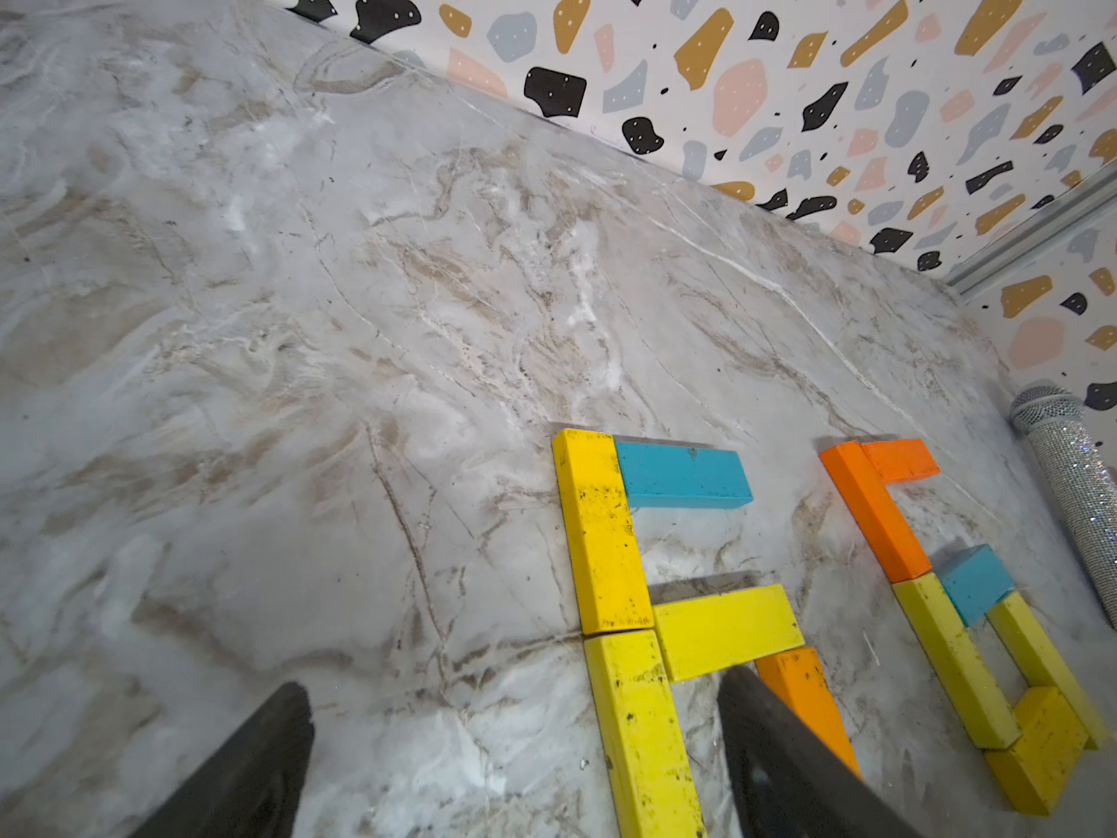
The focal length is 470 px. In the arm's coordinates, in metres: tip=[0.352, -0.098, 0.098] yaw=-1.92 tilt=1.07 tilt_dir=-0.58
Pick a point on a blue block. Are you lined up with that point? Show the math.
Blue block: pixel (670, 475)
Where the gripper would land if it went straight down: (399, 721)
Error right in the image ~ 0.129 m
Error up in the image ~ 0.107 m
Image right, in the arm's axes = (cos(yaw), sin(yaw)) = (cos(-1.92), sin(-1.92)) = (-0.342, -0.940)
Image up, in the arm's axes = (-sin(yaw), cos(yaw)) = (0.940, -0.342)
Move = error right * image right + error up * image up = 0.129 * (-0.342, -0.940) + 0.107 * (0.940, -0.342) = (0.056, -0.158) m
Target = tip + move = (0.352, -0.098) + (0.056, -0.158) = (0.408, -0.256) m
Distance to move = sqrt(0.056**2 + (-0.158)**2) = 0.168 m
Lined up (within 0.02 m)? 0.168 >= 0.02, so no
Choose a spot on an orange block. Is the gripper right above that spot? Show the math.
Orange block: pixel (898, 551)
Where the gripper would land if it went straight down: (399, 721)
Error right in the image ~ 0.310 m
Error up in the image ~ 0.092 m
Image right, in the arm's axes = (cos(yaw), sin(yaw)) = (cos(-1.92), sin(-1.92)) = (-0.342, -0.940)
Image up, in the arm's axes = (-sin(yaw), cos(yaw)) = (0.940, -0.342)
Move = error right * image right + error up * image up = 0.310 * (-0.342, -0.940) + 0.092 * (0.940, -0.342) = (-0.020, -0.323) m
Target = tip + move = (0.352, -0.098) + (-0.020, -0.323) = (0.332, -0.421) m
Distance to move = sqrt((-0.020)**2 + (-0.323)**2) = 0.324 m
Lined up (within 0.02 m)? 0.324 >= 0.02, so no
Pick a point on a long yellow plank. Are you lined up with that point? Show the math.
Long yellow plank: pixel (656, 801)
Where the gripper would land if it went straight down: (399, 721)
Error right in the image ~ 0.095 m
Error up in the image ~ -0.024 m
Image right, in the arm's axes = (cos(yaw), sin(yaw)) = (cos(-1.92), sin(-1.92)) = (-0.342, -0.940)
Image up, in the arm's axes = (-sin(yaw), cos(yaw)) = (0.940, -0.342)
Move = error right * image right + error up * image up = 0.095 * (-0.342, -0.940) + (-0.024) * (0.940, -0.342) = (-0.055, -0.081) m
Target = tip + move = (0.352, -0.098) + (-0.055, -0.081) = (0.297, -0.179) m
Distance to move = sqrt((-0.055)**2 + (-0.081)**2) = 0.098 m
Lined up (within 0.02 m)? 0.098 >= 0.02, so no
